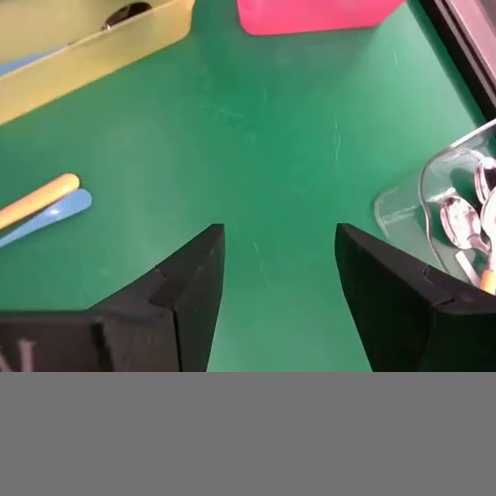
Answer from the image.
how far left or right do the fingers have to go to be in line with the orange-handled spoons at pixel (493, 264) 22.4 centimeters right
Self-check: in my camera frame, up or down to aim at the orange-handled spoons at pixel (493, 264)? down
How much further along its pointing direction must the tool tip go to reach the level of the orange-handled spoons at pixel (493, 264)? about 18.5 centimeters
